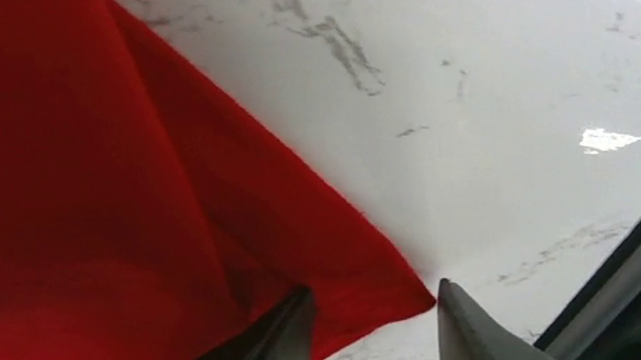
> How far is the red cloth at (116, 218) from where the fingertips are in inches? Format: JSON
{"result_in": 2.7}
